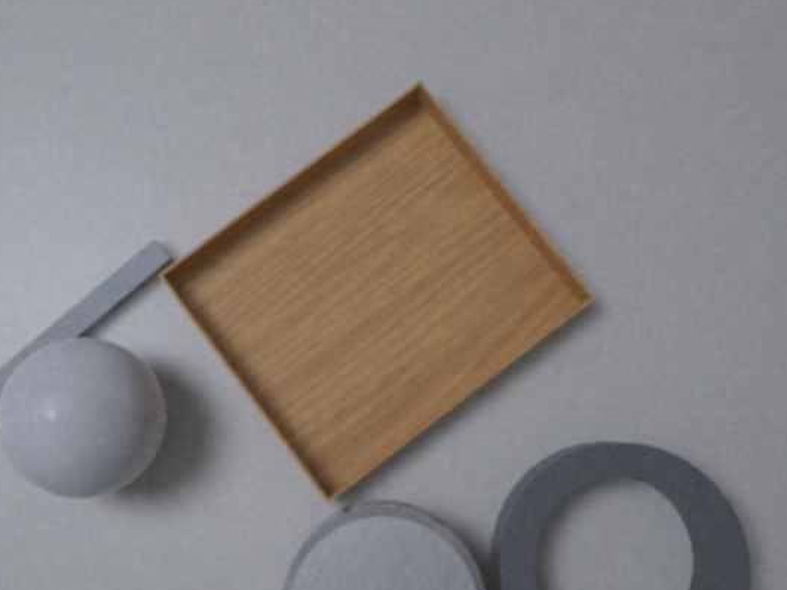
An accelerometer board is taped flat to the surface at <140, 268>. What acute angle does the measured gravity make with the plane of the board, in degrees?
89 degrees.
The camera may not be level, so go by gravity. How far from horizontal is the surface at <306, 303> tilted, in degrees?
0 degrees.
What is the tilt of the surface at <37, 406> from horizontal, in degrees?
12 degrees.
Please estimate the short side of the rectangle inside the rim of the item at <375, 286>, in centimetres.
12 cm.
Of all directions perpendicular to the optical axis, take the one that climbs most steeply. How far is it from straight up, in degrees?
80 degrees.
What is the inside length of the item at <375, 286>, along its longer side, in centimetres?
14 cm.
